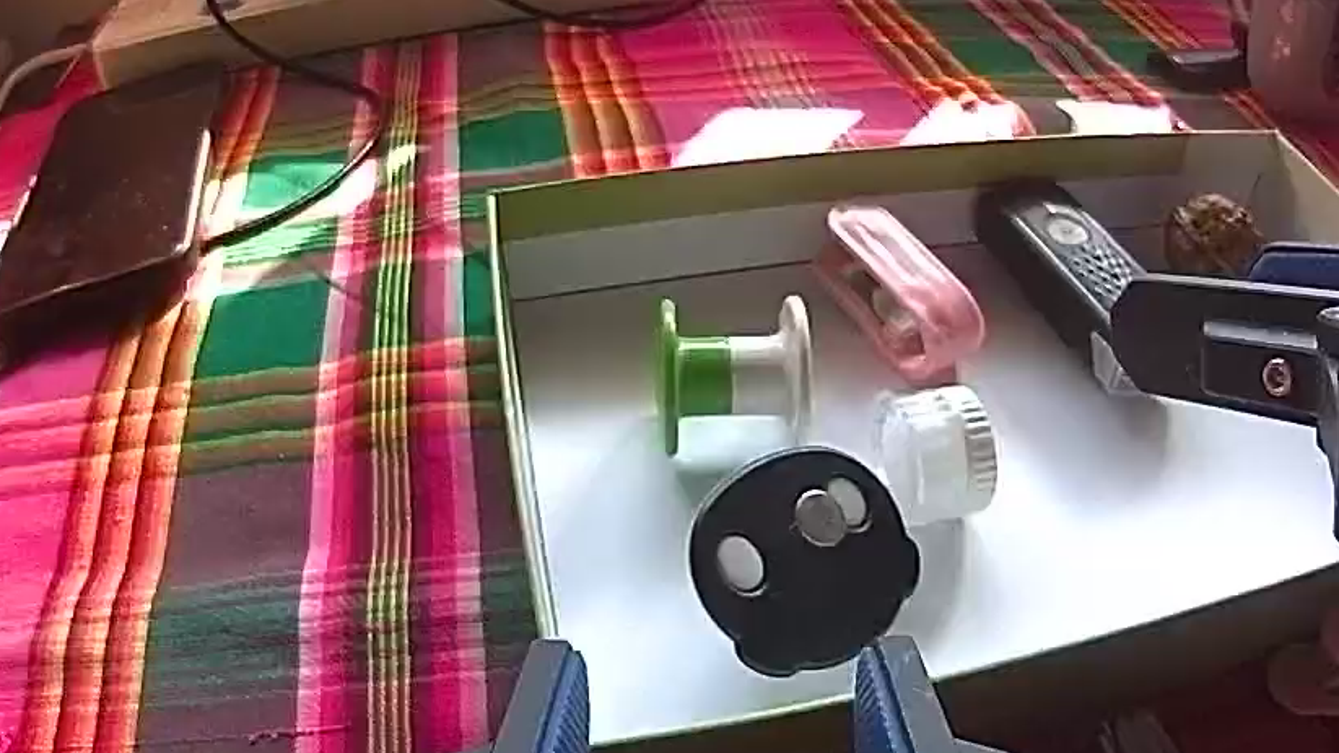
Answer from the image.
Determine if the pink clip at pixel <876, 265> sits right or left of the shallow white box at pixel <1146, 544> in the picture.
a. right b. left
b
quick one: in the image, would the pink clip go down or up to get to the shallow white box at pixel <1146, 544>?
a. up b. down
b
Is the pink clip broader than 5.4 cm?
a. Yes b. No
b
